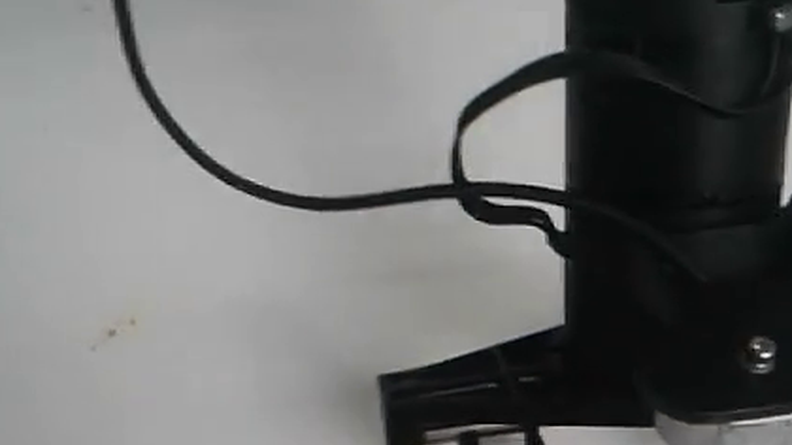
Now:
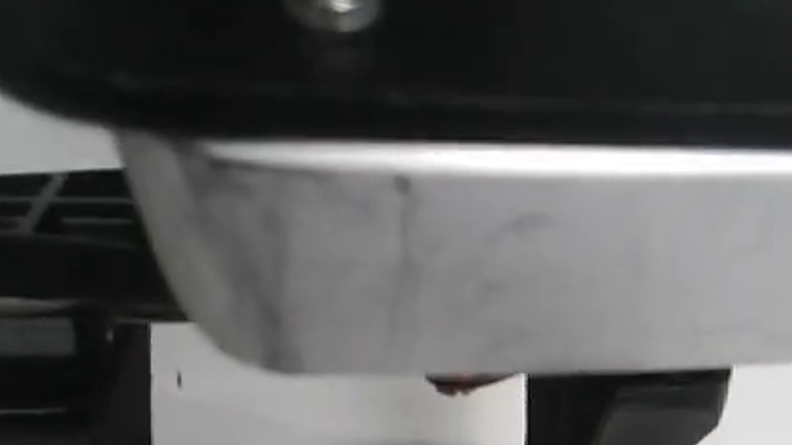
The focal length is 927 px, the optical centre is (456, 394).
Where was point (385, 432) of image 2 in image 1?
out of view
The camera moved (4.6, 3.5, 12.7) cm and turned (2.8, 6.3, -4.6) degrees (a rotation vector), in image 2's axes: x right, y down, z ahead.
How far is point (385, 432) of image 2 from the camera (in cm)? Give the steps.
Same point in image 1: out of view, so can't triangulate
Depth ≈ 22.8 cm
